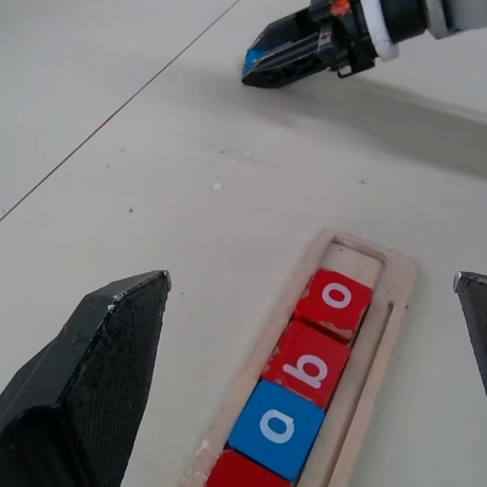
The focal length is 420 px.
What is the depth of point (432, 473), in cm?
16.6
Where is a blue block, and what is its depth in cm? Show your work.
Location: (278, 424)
Opposite edges: (259, 463), (296, 395)
Size in the image = √((296 − 259)² + (463 − 395)²) = 77 px
Real size ≈ 3.0 cm
Depth = focal length × real size / size in the image = 420 × 3.0 / 77 = 16.4 cm
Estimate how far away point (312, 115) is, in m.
0.293
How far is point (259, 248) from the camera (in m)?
0.226
